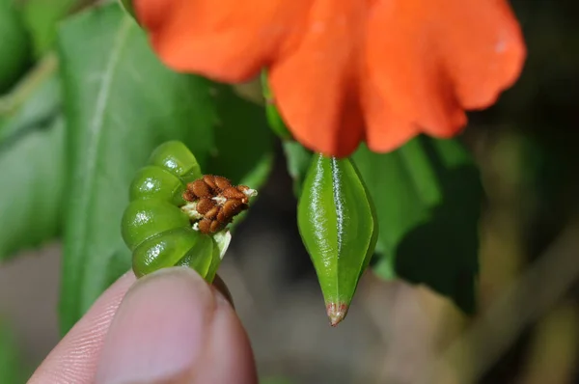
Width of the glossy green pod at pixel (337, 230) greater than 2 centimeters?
no
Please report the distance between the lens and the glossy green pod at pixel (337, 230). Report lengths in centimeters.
around 12.7 centimeters
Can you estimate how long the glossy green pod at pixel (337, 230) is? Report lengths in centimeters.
around 1.9 centimeters
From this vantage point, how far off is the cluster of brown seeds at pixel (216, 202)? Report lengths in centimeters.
around 12.8 centimeters
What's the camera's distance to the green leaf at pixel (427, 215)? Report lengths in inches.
around 7.3 inches
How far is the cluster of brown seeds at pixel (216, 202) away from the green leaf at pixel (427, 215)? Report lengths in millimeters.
around 66 millimeters
